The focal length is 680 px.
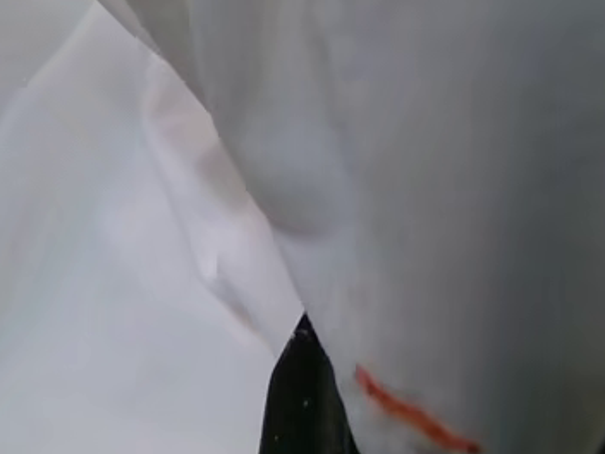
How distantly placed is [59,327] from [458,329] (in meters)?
0.167

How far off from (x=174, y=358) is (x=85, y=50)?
0.382ft

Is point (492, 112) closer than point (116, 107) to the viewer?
Yes

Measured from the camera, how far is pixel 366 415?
0.063 metres

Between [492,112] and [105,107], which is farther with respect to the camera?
[105,107]

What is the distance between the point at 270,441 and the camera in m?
0.067

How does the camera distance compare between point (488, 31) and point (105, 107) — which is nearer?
point (488, 31)

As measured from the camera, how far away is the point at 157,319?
7.97 inches

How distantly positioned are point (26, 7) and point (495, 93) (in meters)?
0.241

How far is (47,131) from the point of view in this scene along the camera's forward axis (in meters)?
0.229

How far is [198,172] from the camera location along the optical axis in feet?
0.705

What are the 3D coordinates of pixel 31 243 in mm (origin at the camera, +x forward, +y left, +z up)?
(212, 82, -5)

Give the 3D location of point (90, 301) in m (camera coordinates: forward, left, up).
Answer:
(0.204, 0.061, -0.021)

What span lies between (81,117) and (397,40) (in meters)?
0.197

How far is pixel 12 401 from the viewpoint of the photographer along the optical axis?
0.190m

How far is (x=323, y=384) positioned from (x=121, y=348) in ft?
0.465

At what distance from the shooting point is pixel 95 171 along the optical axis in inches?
8.79

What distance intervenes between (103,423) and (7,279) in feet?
0.174

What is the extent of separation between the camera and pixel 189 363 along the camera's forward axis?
0.651ft

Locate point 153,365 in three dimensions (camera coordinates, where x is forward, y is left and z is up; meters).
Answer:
(0.197, 0.041, -0.038)

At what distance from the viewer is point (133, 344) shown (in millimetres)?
200
